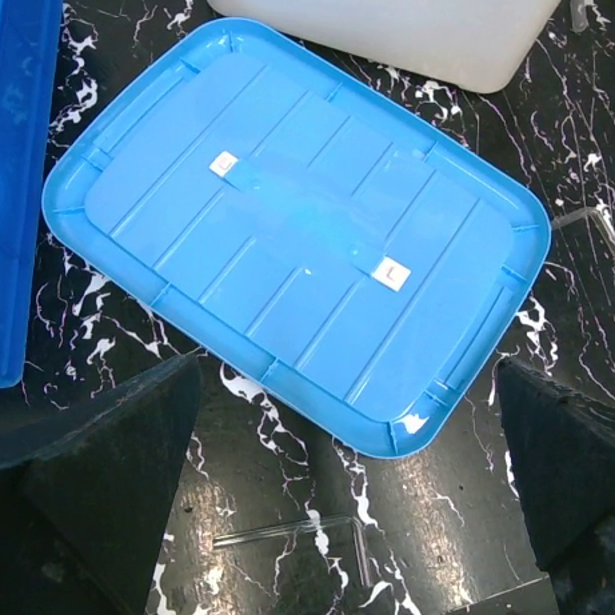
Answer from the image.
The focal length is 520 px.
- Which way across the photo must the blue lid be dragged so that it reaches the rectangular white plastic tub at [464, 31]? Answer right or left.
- right
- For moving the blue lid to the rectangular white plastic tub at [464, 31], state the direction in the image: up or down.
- up
